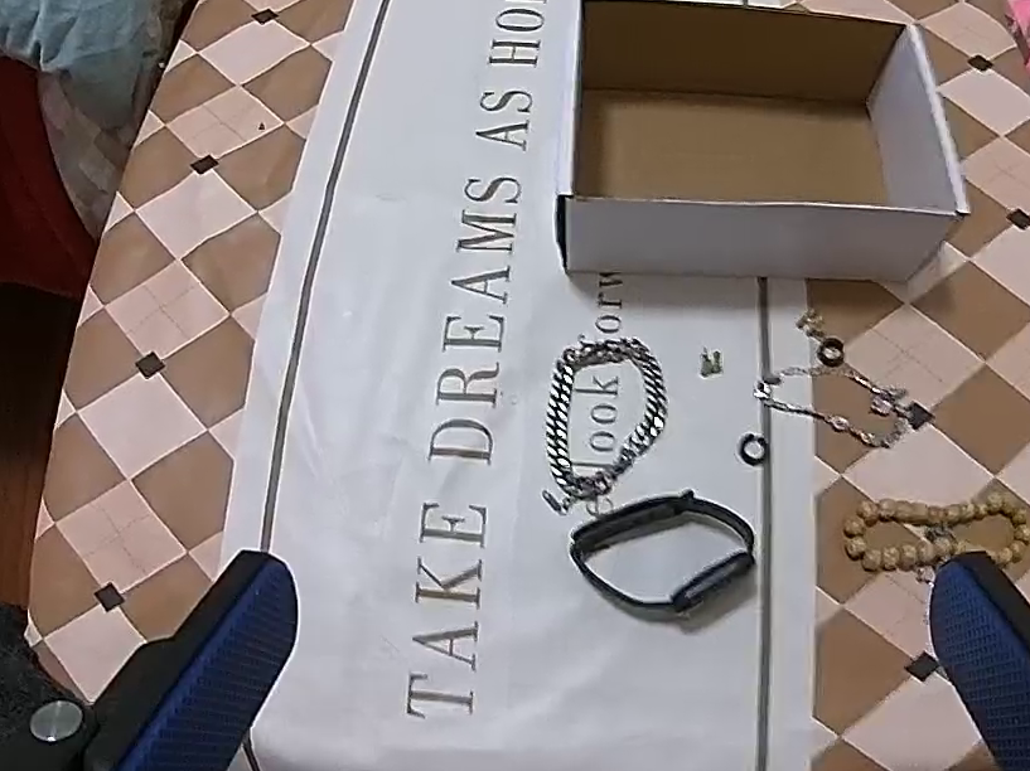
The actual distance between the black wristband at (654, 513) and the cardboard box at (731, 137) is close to 0.21 m.
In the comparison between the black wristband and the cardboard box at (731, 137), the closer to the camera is the black wristband.
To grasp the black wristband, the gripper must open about 0.07 m.
